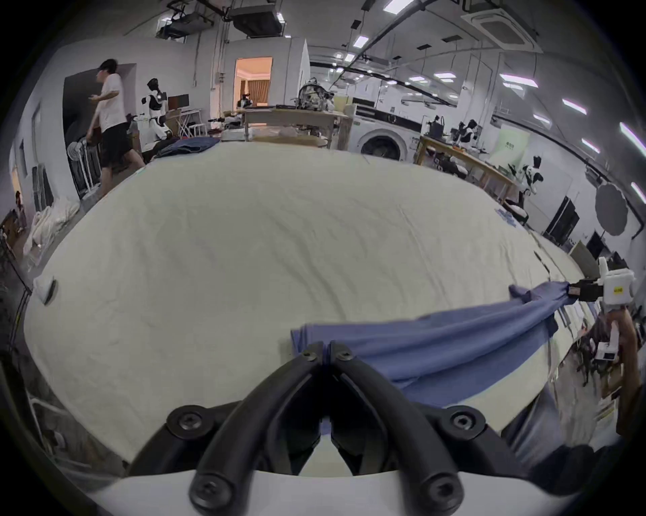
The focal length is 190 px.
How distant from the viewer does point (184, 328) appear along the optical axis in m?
0.177

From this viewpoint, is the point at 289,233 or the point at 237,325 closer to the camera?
the point at 237,325

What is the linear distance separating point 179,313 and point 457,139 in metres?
5.724

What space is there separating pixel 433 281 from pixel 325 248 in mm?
207

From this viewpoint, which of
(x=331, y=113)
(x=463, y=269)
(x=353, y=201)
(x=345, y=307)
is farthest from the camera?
(x=331, y=113)

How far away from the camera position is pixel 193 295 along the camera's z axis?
0.686 ft

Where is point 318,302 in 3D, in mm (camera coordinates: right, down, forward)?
(-7, 57, 246)

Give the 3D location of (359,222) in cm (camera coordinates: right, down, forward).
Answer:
(7.8, -7.7, 40.2)

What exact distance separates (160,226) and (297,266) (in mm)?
290

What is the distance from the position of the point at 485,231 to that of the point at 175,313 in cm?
83.9

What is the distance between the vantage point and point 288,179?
0.506 meters

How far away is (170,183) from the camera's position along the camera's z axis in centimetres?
41.1

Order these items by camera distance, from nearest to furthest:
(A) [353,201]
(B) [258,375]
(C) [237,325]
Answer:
1. (B) [258,375]
2. (C) [237,325]
3. (A) [353,201]

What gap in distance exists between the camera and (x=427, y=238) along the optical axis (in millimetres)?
408

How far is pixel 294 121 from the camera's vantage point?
4.252 feet

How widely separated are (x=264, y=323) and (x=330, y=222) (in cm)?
24.3

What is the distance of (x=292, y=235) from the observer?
1.079ft

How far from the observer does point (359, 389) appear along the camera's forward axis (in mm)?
77

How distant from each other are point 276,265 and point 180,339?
167mm

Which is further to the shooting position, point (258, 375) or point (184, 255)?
point (184, 255)

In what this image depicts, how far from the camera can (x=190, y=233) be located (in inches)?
11.32

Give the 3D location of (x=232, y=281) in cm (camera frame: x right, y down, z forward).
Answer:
(-12.3, 3.2, 24.0)

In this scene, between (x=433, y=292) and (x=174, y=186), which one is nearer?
(x=433, y=292)
